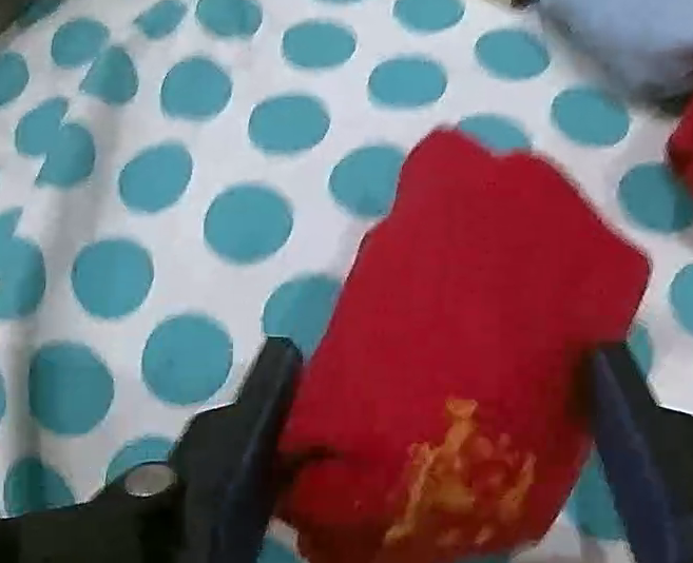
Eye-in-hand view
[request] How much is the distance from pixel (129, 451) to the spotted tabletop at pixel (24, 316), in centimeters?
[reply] Around 4 centimeters.
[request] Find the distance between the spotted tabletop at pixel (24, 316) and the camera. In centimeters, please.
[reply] Around 15 centimeters.
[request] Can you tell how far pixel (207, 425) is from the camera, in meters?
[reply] Around 0.09 meters.
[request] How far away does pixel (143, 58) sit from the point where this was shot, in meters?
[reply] Around 0.20 meters.
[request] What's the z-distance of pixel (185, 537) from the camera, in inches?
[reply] Around 3 inches.
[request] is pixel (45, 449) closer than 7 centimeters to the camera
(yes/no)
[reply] No.
